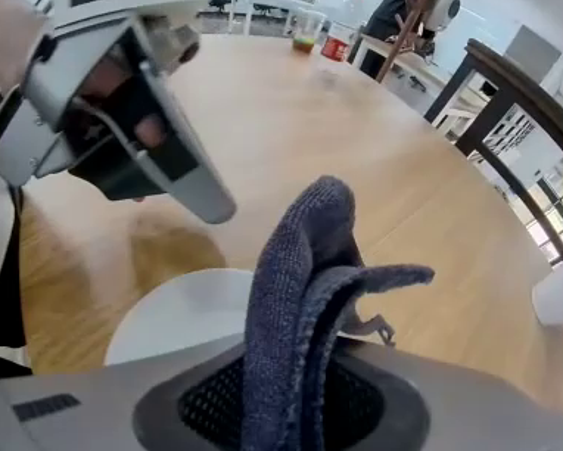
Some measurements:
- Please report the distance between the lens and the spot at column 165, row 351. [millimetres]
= 124
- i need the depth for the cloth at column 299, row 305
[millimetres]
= 77
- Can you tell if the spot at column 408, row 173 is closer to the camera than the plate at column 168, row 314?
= no
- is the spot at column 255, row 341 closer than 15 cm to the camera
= yes
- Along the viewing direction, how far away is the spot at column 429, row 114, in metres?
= 0.600
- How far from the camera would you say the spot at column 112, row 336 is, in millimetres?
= 123
